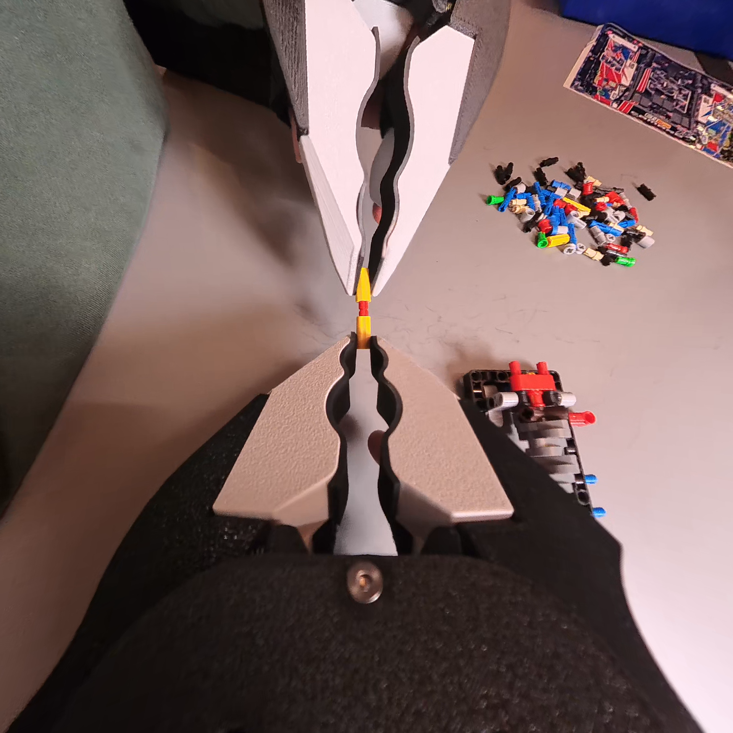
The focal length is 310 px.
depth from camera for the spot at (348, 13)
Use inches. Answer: Its depth is about 4.1 inches.
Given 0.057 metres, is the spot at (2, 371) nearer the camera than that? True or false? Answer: false
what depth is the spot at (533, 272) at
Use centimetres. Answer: Approximately 22.0 centimetres.
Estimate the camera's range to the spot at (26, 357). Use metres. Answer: Around 0.126 metres.
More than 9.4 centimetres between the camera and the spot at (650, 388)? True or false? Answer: true
